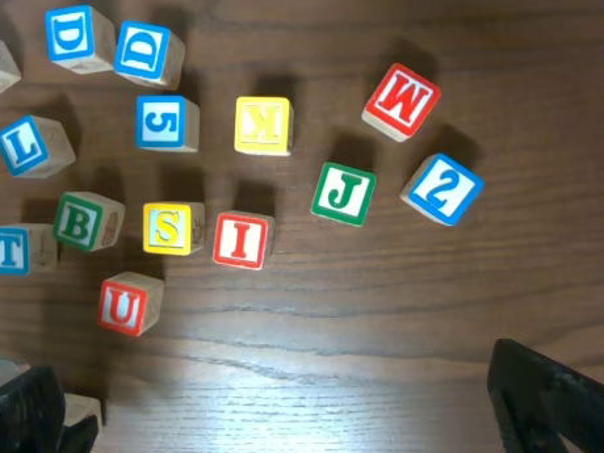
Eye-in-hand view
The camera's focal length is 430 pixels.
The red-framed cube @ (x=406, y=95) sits 19 cm from the gripper's fingertips.
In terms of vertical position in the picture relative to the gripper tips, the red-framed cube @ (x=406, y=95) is further up.
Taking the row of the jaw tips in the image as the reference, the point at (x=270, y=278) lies above it.
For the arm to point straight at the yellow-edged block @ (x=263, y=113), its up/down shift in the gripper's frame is 3 cm up.
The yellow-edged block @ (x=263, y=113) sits 18 cm from the gripper's fingertips.
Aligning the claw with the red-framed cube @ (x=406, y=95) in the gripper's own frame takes 8 cm right and 4 cm up.
